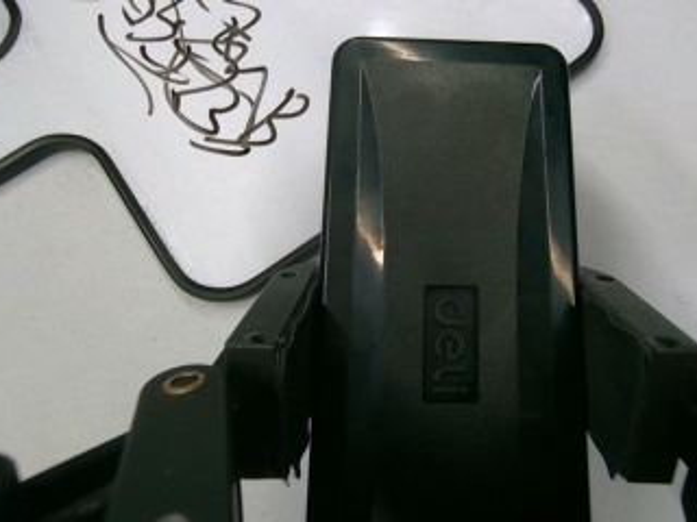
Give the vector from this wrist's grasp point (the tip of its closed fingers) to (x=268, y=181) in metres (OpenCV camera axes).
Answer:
(-0.043, -0.031, 0.036)

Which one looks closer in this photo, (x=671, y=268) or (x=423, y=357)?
(x=423, y=357)

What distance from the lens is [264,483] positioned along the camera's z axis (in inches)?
4.40

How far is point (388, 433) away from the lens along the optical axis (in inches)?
2.88

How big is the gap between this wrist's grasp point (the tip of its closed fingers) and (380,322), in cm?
3.8

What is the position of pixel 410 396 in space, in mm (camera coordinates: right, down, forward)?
(10, 21, 74)

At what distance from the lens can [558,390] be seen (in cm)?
7.2

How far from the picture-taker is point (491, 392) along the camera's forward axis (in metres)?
0.072

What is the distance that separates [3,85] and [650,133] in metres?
0.213

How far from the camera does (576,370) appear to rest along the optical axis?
7.3cm

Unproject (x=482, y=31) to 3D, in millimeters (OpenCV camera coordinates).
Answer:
(44, -76, 153)

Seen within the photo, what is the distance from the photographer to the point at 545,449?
0.070 meters

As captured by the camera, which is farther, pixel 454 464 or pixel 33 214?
pixel 33 214

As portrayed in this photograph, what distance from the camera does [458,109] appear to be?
3.19 inches

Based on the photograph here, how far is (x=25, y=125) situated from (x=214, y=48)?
0.067m

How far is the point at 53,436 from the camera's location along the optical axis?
137 mm

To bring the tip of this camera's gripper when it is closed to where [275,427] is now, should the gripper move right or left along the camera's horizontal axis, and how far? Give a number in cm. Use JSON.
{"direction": "left", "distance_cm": 2.9}

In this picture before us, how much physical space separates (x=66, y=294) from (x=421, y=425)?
123 millimetres

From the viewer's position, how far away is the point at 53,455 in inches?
5.35

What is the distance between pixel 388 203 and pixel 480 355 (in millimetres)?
29

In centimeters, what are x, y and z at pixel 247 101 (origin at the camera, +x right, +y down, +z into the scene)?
(-3.2, -5.2, 15.6)

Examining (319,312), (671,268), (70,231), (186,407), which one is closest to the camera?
(186,407)

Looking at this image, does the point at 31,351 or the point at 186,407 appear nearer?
the point at 186,407

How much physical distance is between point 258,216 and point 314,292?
0.227ft

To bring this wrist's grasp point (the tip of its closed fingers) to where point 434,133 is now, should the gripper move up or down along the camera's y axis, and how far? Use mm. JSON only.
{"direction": "up", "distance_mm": 28}

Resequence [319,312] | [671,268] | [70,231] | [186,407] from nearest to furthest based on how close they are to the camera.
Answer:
[186,407] → [319,312] → [671,268] → [70,231]
